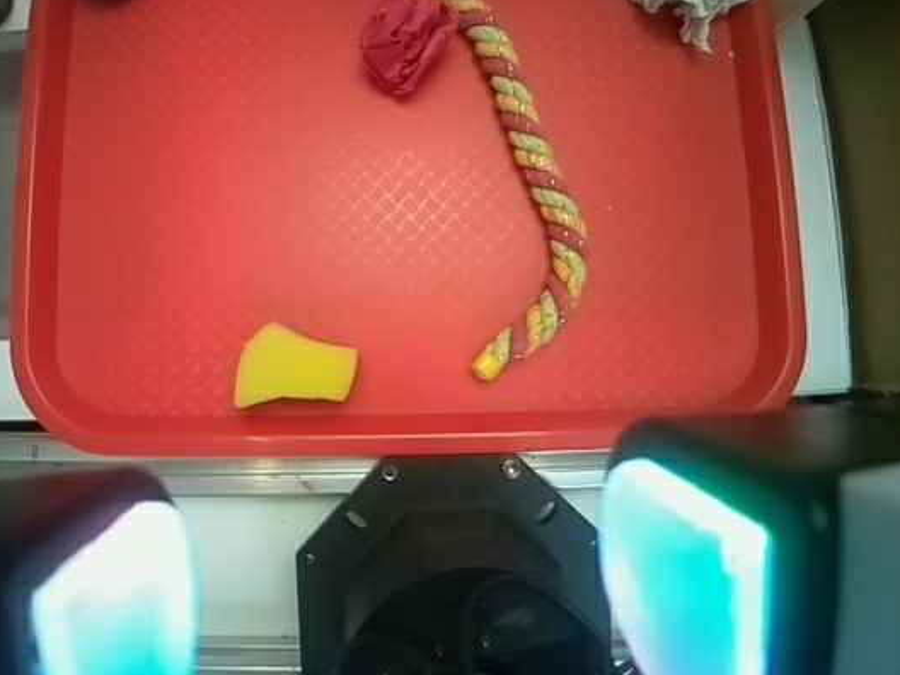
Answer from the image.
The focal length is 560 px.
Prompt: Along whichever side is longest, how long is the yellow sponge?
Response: roughly 6.0cm

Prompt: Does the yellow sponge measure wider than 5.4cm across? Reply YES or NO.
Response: NO

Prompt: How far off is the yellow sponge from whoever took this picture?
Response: roughly 28.3cm

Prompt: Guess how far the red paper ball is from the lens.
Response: roughly 28.5cm

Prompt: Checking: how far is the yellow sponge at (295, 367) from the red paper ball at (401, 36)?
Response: roughly 17.7cm

